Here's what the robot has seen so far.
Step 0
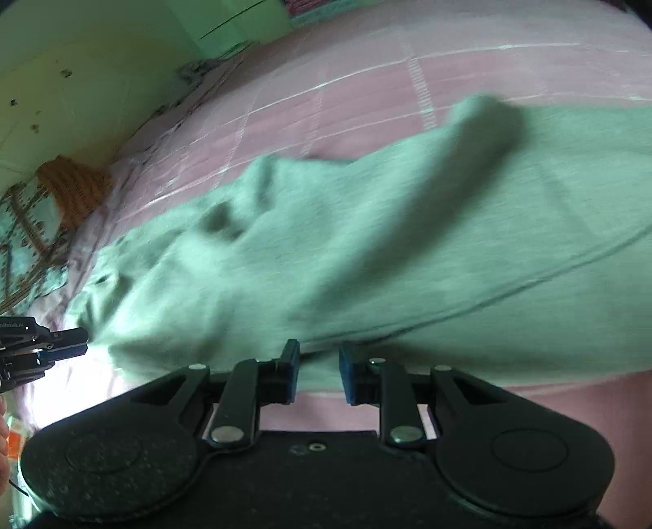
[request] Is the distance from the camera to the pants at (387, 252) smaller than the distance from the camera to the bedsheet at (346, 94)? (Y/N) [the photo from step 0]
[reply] Y
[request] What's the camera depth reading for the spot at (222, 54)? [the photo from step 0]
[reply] 144.3 cm, roughly.
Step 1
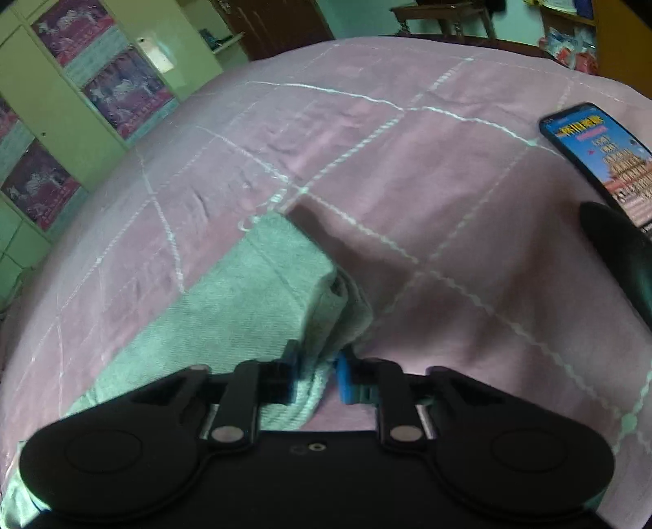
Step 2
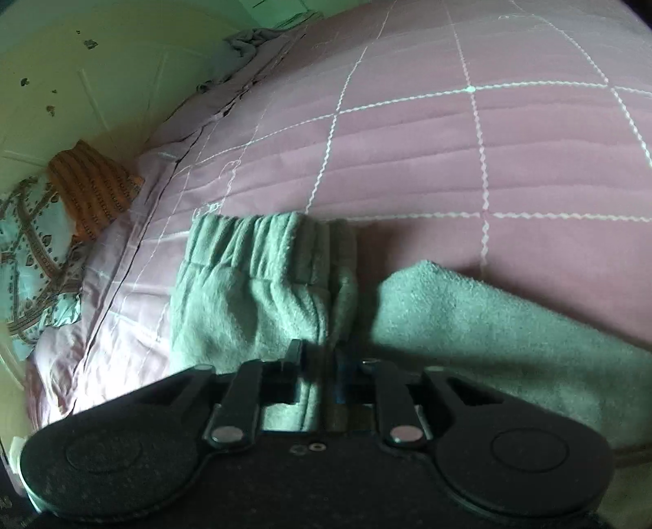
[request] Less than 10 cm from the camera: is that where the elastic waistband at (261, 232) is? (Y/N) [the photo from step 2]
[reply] N
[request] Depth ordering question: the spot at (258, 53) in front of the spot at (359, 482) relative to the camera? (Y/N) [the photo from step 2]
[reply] N
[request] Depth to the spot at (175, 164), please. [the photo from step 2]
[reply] 60.2 cm, roughly.
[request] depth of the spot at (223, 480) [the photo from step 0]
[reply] Maybe 4.3 cm.
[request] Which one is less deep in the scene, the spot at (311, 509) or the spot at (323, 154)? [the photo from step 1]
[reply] The spot at (311, 509) is closest.
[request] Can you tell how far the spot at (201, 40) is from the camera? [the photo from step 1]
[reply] Close to 133.0 cm.
